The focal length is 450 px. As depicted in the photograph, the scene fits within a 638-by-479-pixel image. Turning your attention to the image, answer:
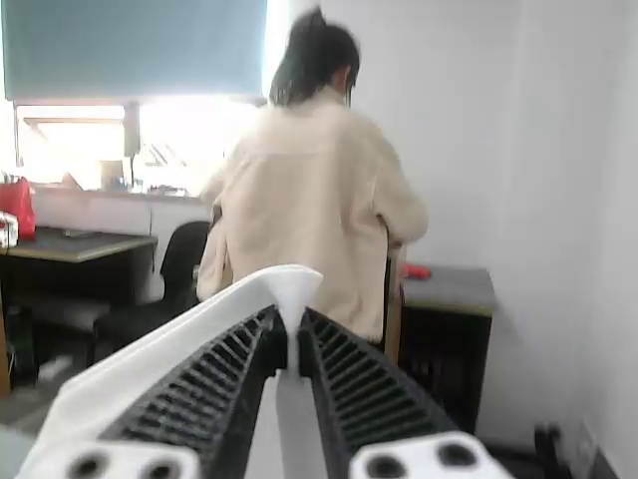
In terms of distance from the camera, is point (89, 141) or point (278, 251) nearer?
point (278, 251)

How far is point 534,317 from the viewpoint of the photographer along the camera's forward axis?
64.46 inches

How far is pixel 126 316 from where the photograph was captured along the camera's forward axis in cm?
183.1

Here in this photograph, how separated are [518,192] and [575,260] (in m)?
0.301

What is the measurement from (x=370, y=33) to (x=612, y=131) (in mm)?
921

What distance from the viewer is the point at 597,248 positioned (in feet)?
5.045

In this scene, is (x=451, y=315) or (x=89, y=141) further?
(x=89, y=141)

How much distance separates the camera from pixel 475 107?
166.0 cm

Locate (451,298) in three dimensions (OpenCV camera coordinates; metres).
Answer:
(0.441, 0.208, 1.455)

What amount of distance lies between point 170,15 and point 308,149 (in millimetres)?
1470

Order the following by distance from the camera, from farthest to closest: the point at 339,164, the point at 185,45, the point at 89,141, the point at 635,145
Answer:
1. the point at 89,141
2. the point at 185,45
3. the point at 635,145
4. the point at 339,164

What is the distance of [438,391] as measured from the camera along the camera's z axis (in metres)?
1.600

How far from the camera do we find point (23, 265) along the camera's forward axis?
225.6 cm

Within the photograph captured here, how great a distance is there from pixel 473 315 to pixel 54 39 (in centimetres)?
234.8

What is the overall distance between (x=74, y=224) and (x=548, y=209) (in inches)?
85.40

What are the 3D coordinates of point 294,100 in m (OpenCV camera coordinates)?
(-0.044, -0.306, 1.037)

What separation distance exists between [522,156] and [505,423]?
0.997 metres

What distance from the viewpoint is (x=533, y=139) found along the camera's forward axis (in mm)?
1593

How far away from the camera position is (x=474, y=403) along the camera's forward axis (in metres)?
1.574

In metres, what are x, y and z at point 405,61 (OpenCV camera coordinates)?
(0.349, -0.657, 1.730)

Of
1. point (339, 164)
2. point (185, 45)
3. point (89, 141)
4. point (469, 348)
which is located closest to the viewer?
point (339, 164)

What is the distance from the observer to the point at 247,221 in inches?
39.80

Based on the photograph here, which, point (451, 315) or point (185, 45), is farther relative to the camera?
point (185, 45)
